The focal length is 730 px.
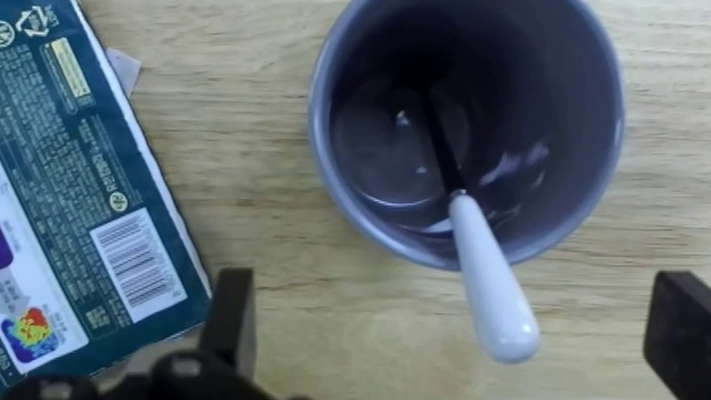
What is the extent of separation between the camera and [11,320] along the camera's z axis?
279mm

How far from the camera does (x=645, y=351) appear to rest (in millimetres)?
165

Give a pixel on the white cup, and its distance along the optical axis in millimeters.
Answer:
(560, 62), 220 millimeters

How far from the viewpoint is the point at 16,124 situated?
0.277 m

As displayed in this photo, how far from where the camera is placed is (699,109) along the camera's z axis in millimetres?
332

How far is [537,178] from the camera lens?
0.775 ft

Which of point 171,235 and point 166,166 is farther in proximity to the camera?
point 166,166

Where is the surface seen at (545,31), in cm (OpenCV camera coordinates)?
(5.5, -4.9, 21.6)

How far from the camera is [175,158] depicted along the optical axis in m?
0.313

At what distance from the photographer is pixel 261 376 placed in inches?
12.53

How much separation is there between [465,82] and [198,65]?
0.113 meters

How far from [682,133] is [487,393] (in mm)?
143

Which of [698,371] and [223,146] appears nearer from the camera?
[698,371]

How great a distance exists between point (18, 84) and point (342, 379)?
0.181m

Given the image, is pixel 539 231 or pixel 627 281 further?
pixel 627 281

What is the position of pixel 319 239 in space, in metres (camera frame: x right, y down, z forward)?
(-0.016, 0.017, 0.319)

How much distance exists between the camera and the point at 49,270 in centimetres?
27.9

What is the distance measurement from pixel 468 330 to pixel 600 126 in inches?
5.69

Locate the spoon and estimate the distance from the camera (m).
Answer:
(495, 293), 0.167 m
